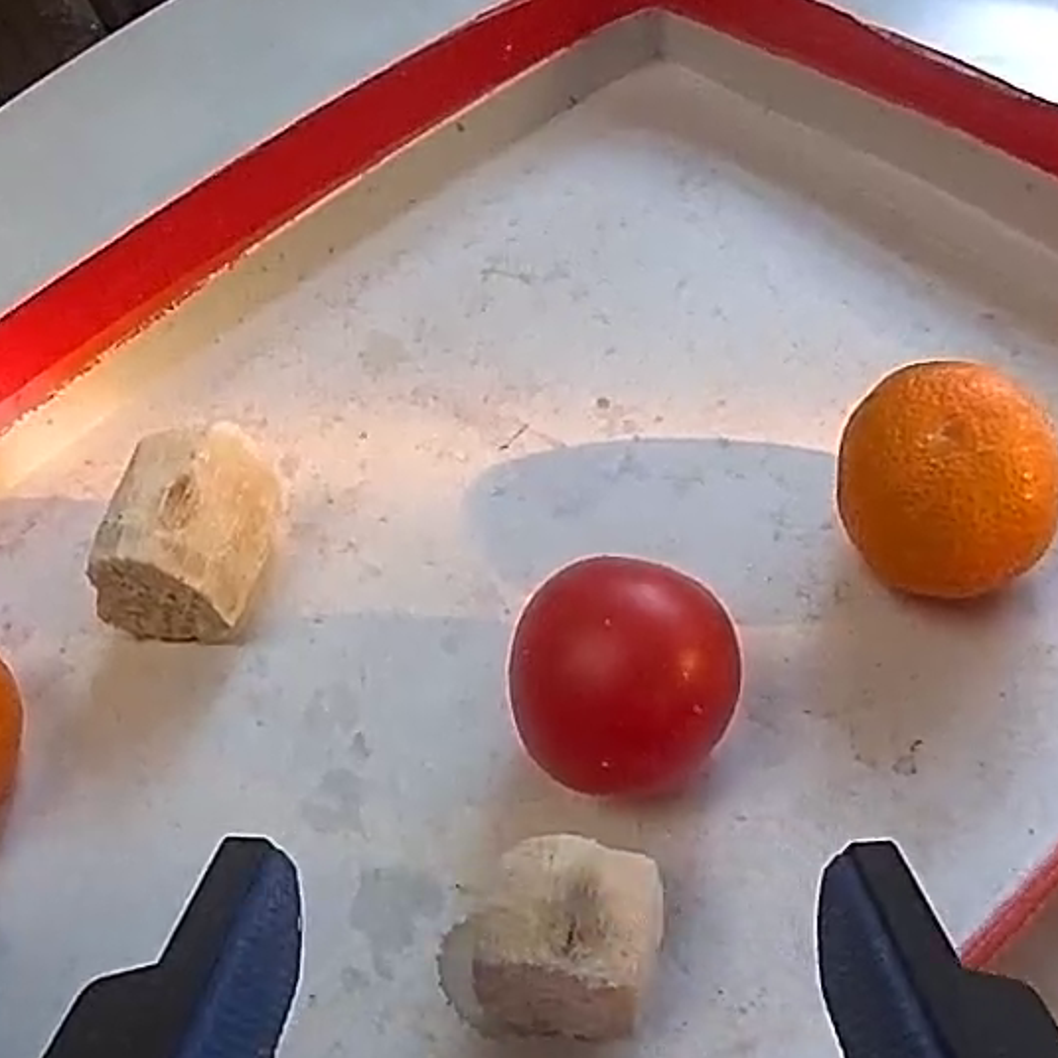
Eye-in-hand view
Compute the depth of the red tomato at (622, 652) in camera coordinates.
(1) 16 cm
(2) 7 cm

1

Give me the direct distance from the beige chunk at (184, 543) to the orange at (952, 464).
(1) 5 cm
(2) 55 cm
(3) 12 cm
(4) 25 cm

3

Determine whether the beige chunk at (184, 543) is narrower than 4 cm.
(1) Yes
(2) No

1

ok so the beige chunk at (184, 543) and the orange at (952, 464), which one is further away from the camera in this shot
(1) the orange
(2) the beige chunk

2

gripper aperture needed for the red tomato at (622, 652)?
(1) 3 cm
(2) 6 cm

1

